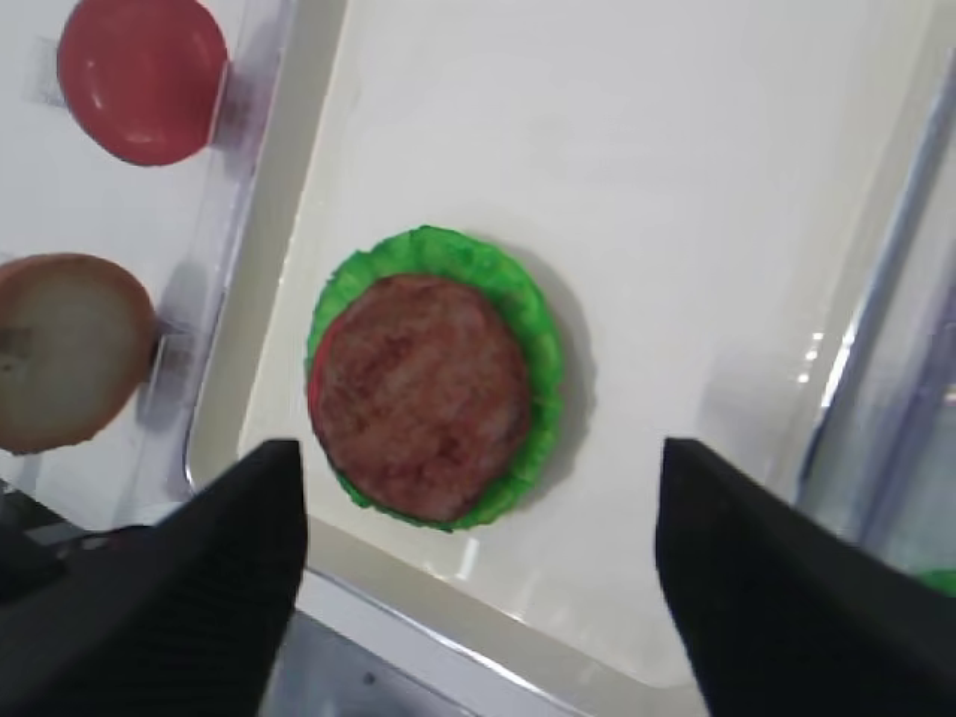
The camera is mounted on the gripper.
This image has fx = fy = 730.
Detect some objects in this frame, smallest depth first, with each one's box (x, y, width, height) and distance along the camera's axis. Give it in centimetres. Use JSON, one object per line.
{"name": "brown toy meat patty", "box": [309, 275, 221, 246], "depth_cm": 26.3}
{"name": "white tray", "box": [191, 0, 741, 714], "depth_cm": 27.1}
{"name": "green toy lettuce", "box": [305, 226, 258, 306], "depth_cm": 29.0}
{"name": "red toy tomato slice", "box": [306, 315, 36, 126], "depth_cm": 29.9}
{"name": "red toy tomato slice", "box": [57, 0, 172, 166], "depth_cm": 31.3}
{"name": "white tray", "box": [0, 0, 294, 530], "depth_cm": 36.6}

